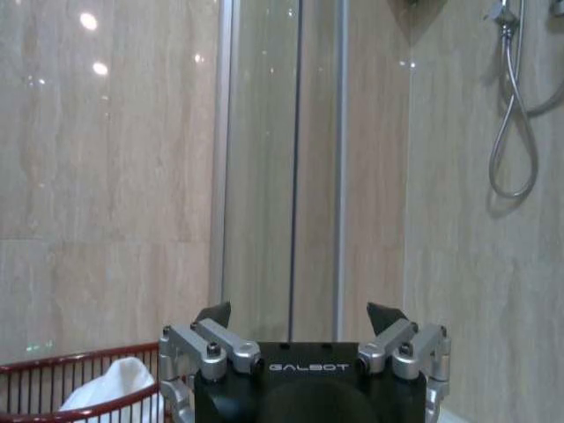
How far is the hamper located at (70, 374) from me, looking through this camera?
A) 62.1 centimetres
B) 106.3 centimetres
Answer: A
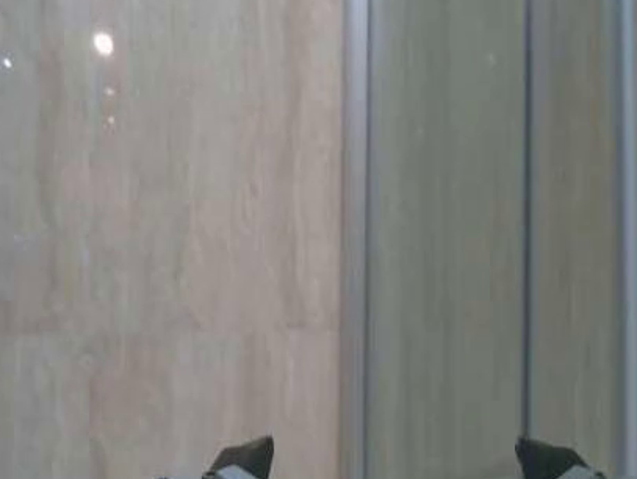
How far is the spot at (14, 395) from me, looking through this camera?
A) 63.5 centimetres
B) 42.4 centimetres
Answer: A
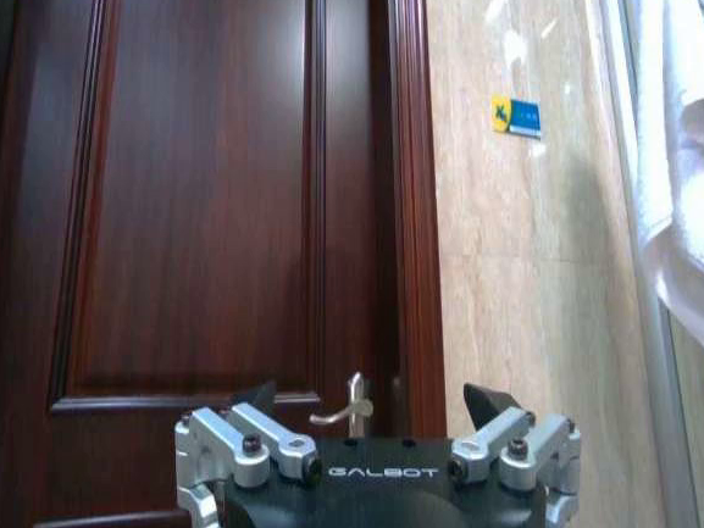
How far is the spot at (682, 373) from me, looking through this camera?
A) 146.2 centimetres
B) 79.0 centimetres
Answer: B
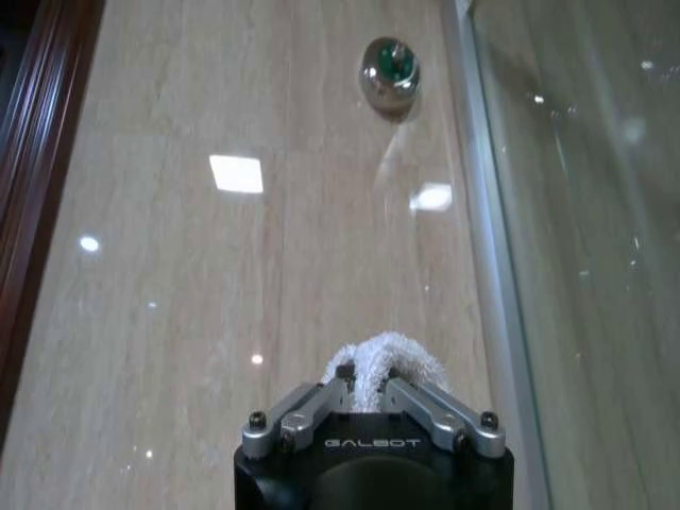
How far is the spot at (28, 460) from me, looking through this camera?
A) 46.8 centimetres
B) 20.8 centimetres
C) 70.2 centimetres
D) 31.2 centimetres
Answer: D
